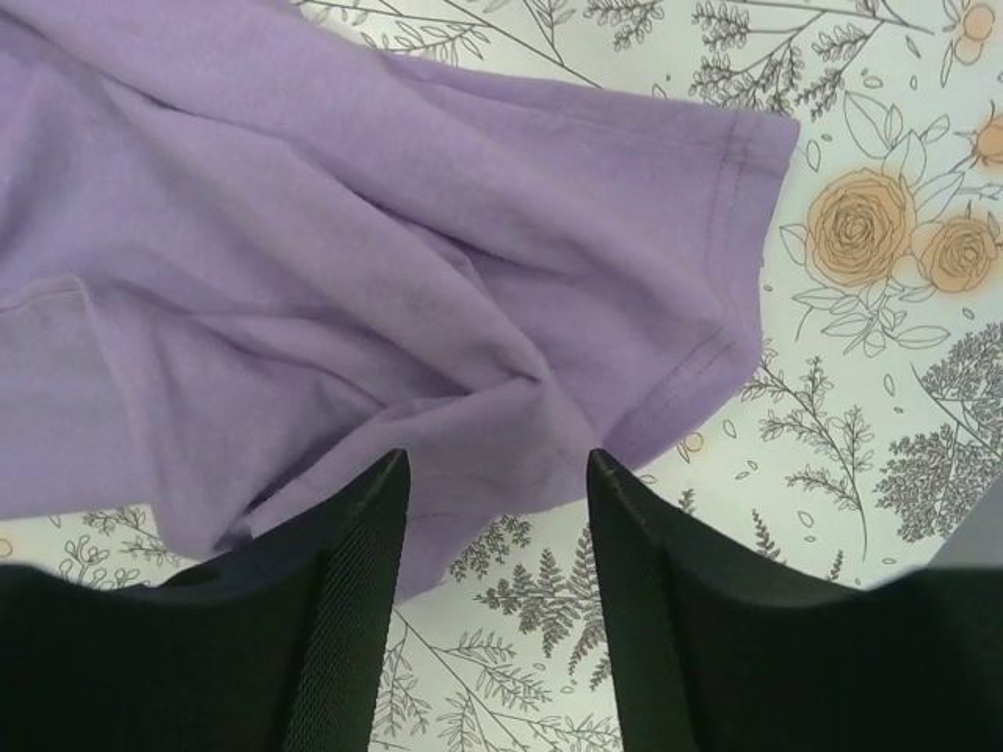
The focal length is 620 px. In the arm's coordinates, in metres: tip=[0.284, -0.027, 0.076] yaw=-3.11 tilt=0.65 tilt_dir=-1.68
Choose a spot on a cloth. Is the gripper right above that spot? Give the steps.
Cloth: at (298, 251)
Spot straight below the gripper: (485, 419)
Gap right in the image ≈ -0.052 m
Gap up in the image ≈ 0.050 m
Image right, in the arm's axes = (cos(yaw), sin(yaw)) = (cos(-3.11), sin(-3.11)) = (-1.000, -0.032)
Image up, in the arm's axes = (-sin(yaw), cos(yaw)) = (0.032, -1.000)
Move = gap right · image right + gap up · image up = -0.052 · (-1.000, -0.032) + 0.050 · (0.032, -1.000) = (0.054, -0.048) m
New position = tip + move = (0.284, -0.027) + (0.054, -0.048) = (0.338, -0.075) m
Length of the move = √(0.054² + (-0.048)²) = 0.072 m
Lined up (within 0.02 m)? 0.072 ≥ 0.02, so no
